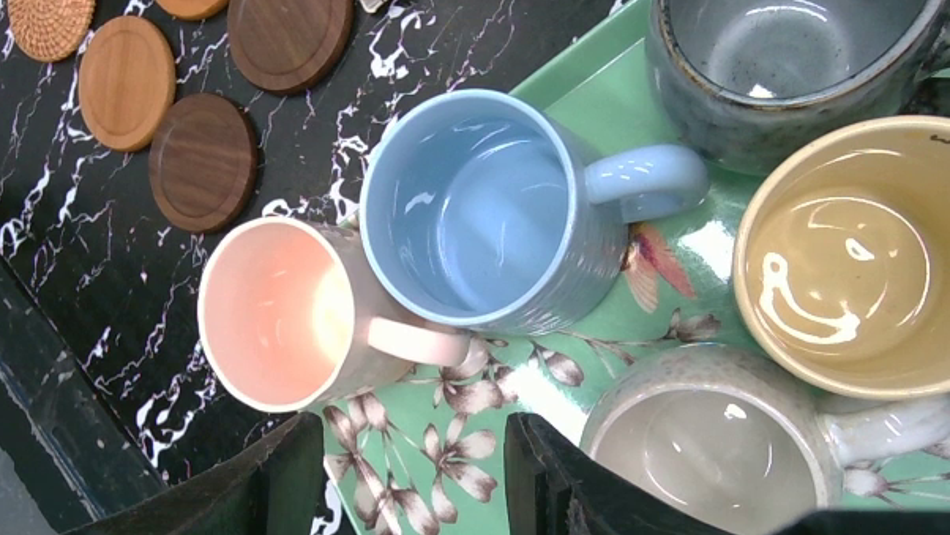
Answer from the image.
Input: Between the grey mug at x=769, y=59 and the off-white mug at x=709, y=426, which sits farther from the robot's fingertips?
A. the grey mug
B. the off-white mug
Output: A
Input: With the pink mug at x=303, y=330 as the goal, is the required motion of the yellow mug at x=843, y=237 to the left or to the right in the image?
A. left
B. right
Output: A
Input: In the photo, does the off-white mug at x=709, y=426 lie right or left of the blue mug at x=496, y=229?
A. left
B. right
Output: B
Input: Would going 80 mm forward take the gripper's fingertips beyond the yellow mug at x=843, y=237?
A. No
B. Yes
Output: A
Input: Up or down in the image: which way must the grey mug at x=769, y=59 move to reach the blue mug at x=496, y=229?
A. down
B. up
Output: A
Input: Assuming the pink mug at x=303, y=330 stays put, should the blue mug at x=496, y=229 be carried down or up in the picture to reach it?
A. up
B. down
Output: B
